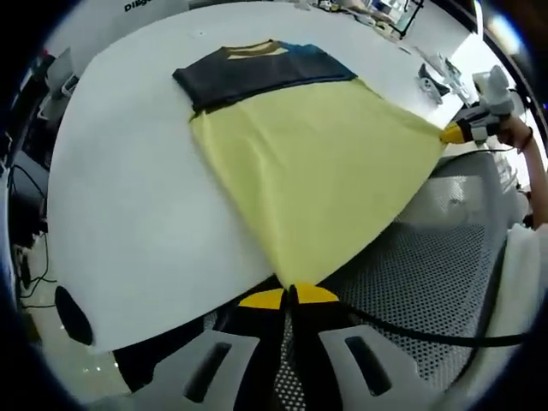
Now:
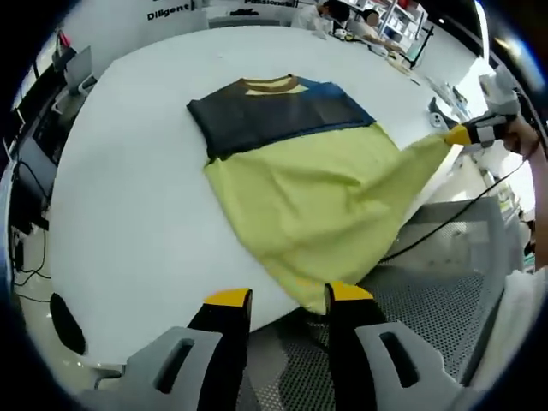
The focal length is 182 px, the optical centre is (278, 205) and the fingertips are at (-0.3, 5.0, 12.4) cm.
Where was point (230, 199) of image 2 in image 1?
[216, 147]
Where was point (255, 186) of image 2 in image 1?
[238, 133]
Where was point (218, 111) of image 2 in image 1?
[202, 72]
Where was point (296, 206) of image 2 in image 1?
[280, 152]
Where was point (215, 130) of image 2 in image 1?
[199, 87]
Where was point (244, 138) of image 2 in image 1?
[226, 92]
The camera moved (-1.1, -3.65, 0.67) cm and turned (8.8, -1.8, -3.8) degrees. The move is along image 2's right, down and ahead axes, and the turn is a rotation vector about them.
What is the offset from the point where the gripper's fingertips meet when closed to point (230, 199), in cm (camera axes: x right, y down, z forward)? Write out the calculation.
Same point in image 1: (216, 147)
Lens distortion: too large to triangulate
Depth ≈ 20.0 cm
Right of the camera = (x - centre x) · depth / focal length = (230 - 278) · 20.0 / 182 = -5.3 cm
Down from the camera = (y - centre y) · depth / focal length = (199 - 205) · 20.0 / 182 = -0.7 cm
From the fingertips = (right, down, depth) - fingertips = (-5.3, -0.7, 20.0) - (-0.3, 5.0, 12.4) = (-5.0, -5.7, 7.6) cm
Between the fingers? no
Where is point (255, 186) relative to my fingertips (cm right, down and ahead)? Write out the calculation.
Same point in image 1: (238, 133)
Lens distortion: too large to triangulate
Depth ≈ 21.2 cm
Right of the camera = (x - centre x) · depth / focal length = (255 - 278) · 21.2 / 182 = -2.7 cm
Down from the camera = (y - centre y) · depth / focal length = (186 - 205) · 21.2 / 182 = -2.2 cm
From the fingertips = (right, down, depth) - fingertips = (-2.7, -2.2, 21.2) - (-0.3, 5.0, 12.4) = (-2.4, -7.2, 8.8) cm
Between the fingers? no
